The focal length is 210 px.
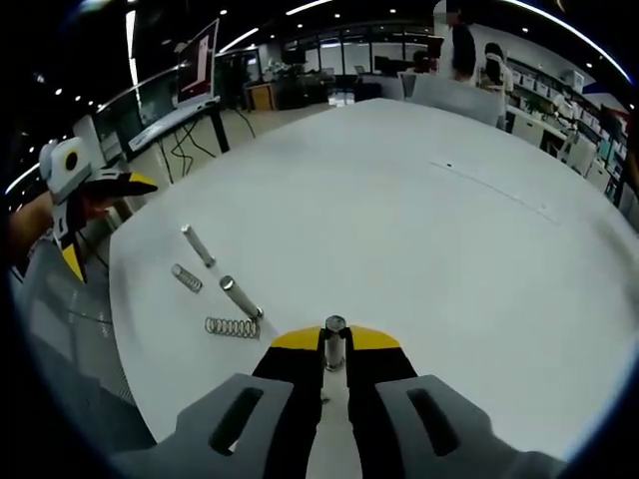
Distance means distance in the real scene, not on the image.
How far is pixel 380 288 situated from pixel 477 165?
0.377 metres

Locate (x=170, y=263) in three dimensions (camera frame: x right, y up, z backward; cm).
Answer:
(-21.7, -3.6, -23.1)

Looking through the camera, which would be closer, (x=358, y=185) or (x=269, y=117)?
(x=358, y=185)

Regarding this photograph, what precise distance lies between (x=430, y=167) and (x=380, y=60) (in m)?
4.910

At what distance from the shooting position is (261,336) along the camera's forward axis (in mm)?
162

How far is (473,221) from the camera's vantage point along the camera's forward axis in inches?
9.31

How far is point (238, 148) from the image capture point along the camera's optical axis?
0.509 meters

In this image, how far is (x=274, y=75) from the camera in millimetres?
3867

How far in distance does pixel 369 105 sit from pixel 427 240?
31.30 inches

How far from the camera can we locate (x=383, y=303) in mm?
175

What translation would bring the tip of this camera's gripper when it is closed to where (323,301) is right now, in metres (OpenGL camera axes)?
(-0.007, 0.004, -0.058)

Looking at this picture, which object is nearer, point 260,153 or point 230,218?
point 230,218

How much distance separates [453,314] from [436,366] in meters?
0.051

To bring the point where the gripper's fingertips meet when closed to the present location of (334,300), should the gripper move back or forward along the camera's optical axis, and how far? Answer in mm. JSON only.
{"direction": "forward", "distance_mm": 57}

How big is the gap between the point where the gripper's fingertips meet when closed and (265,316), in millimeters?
79

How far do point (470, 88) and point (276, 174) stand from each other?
3.271ft

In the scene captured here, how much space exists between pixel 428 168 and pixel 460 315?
0.279 m

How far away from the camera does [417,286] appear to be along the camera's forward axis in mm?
183

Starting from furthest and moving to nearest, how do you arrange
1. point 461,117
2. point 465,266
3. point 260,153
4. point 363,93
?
1. point 363,93
2. point 461,117
3. point 260,153
4. point 465,266

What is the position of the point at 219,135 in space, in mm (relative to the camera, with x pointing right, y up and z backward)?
(-420, 397, -674)

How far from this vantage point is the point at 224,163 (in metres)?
0.445

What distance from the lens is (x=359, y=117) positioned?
2.012 feet

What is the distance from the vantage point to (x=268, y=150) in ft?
1.513

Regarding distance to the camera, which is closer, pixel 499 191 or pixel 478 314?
pixel 478 314

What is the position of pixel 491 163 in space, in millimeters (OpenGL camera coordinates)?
(383, 174, -362)

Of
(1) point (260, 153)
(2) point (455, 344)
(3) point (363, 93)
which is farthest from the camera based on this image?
(3) point (363, 93)

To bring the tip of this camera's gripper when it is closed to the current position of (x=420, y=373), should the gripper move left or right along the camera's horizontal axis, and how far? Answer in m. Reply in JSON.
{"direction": "right", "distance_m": 0.068}
